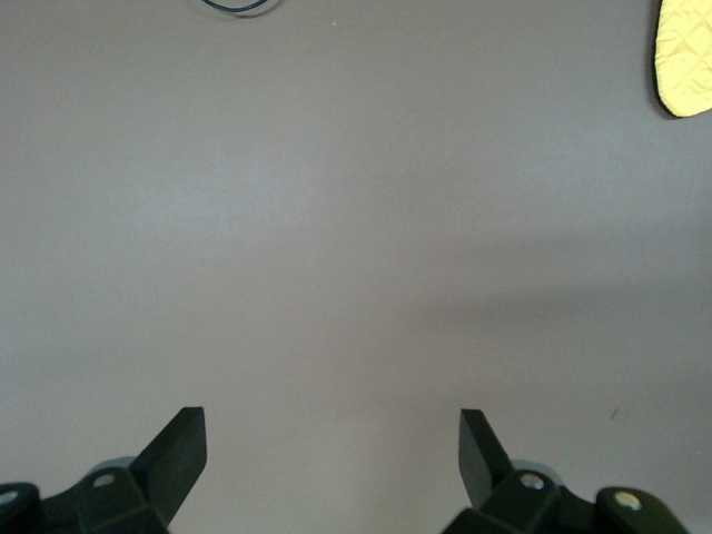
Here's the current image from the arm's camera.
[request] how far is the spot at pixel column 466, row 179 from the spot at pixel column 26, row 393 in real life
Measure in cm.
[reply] 73.6 cm.
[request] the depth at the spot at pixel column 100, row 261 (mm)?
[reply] 628 mm.
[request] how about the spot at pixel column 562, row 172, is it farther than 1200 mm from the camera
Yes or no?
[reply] No.
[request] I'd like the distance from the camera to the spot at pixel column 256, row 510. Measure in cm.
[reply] 67.4 cm.
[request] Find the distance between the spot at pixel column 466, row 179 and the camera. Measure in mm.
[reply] 595 mm.
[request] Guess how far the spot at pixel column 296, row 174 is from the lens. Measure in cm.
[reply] 60.1 cm.
